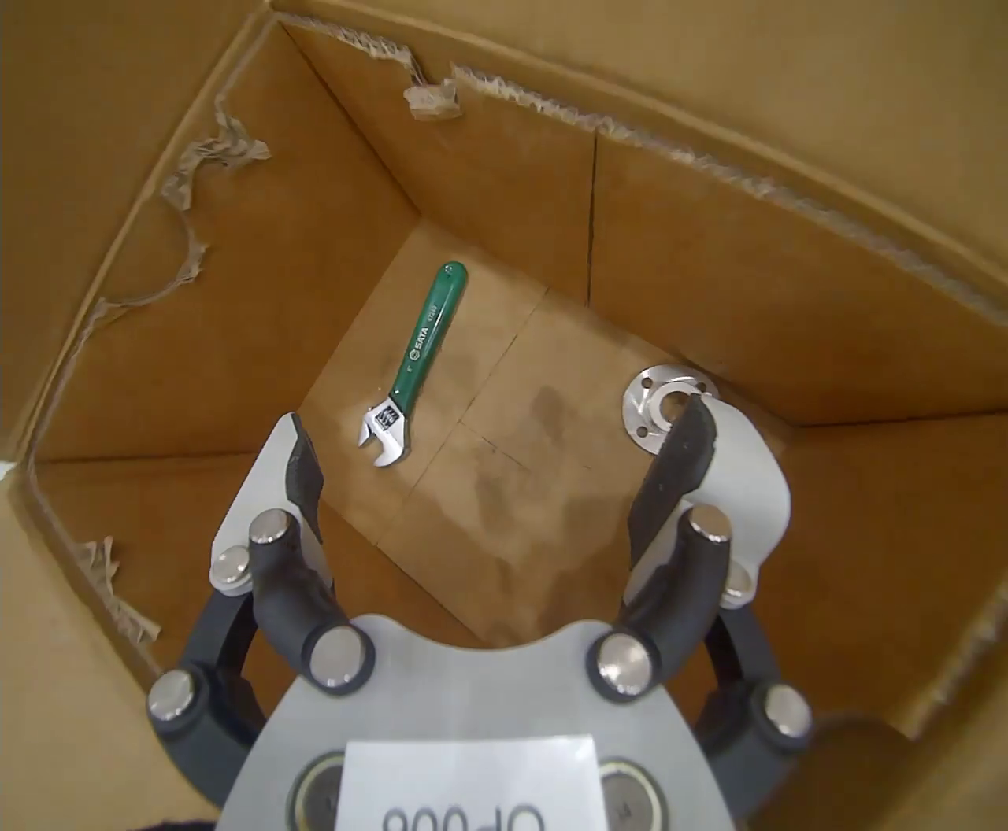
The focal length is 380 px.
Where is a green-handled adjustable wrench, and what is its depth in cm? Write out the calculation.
Position in the image: (413, 354)
Endpoints: (375, 466), (445, 263)
Apparent size = √((445 − 375)² + (466 − 263)²) = 215 px
Actual size ≈ 15.1 cm
Distance from the camera = focal length × actual size / apparent size = 380 × 15.1 / 215 = 26.7 cm
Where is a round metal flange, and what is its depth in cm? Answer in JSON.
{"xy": [654, 400], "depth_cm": 22.5}
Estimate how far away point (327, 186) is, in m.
0.208
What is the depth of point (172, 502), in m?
0.198
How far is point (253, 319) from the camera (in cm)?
21.7
